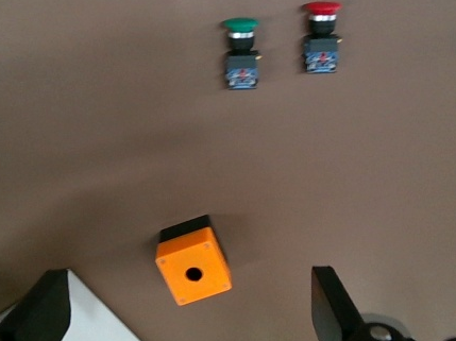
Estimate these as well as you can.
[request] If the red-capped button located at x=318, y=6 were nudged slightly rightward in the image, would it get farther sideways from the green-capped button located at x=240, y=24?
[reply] yes
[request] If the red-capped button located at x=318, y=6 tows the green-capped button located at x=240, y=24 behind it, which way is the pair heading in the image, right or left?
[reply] right
